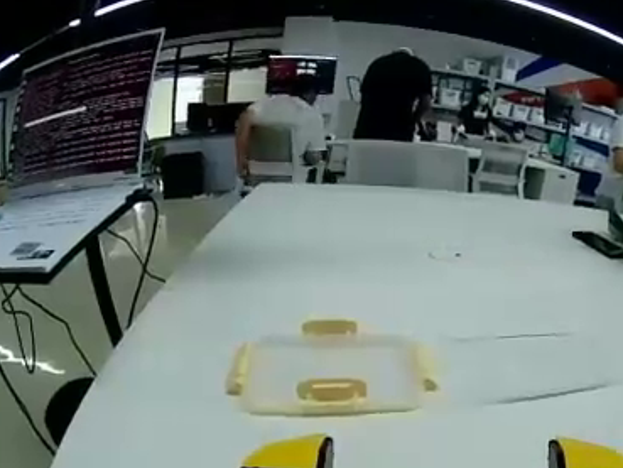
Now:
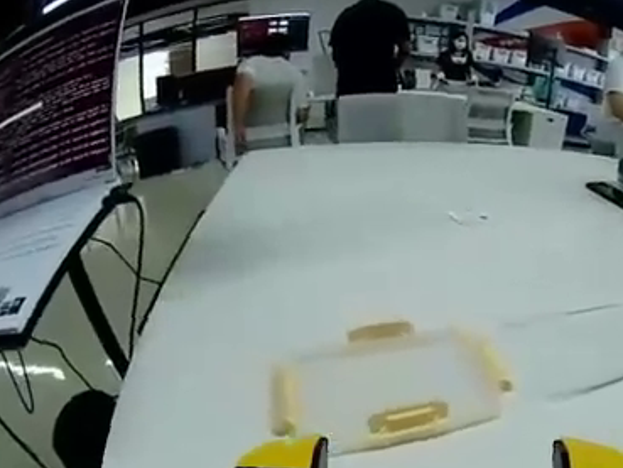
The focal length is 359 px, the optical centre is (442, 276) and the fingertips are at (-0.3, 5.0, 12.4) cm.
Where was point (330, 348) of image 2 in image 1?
[288, 338]
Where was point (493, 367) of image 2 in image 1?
[419, 367]
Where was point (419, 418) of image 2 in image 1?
[339, 392]
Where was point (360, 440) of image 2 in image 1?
[290, 405]
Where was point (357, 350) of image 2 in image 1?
[311, 342]
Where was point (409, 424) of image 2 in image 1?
[331, 397]
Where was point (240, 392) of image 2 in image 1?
[207, 361]
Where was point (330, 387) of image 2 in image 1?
[279, 365]
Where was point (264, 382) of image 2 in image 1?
[228, 358]
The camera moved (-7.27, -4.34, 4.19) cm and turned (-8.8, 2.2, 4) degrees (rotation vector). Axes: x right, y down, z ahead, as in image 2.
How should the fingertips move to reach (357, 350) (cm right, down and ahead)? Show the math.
Match in image 1: (311, 342)
Lens distortion: too large to triangulate
Estimated depth ≈ 32.7 cm
Right of the camera ≈ -8.1 cm
Down from the camera ≈ 6.9 cm
From the fingertips = (right, down, depth) - fingertips = (-8.1, 6.9, 32.7) - (-0.3, 5.0, 12.4) = (-7.8, 1.9, 20.3) cm
Would closing now pinch that exact spot? no
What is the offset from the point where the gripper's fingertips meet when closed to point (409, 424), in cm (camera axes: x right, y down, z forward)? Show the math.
Match in image 1: (331, 397)
Lens distortion: too large to triangulate
Estimated depth ≈ 24.2 cm
Right of the camera ≈ -2.4 cm
Down from the camera ≈ 10.6 cm
From the fingertips = (right, down, depth) - fingertips = (-2.4, 10.6, 24.2) - (-0.3, 5.0, 12.4) = (-2.1, 5.6, 11.8) cm
Would closing now pinch that exact spot? no
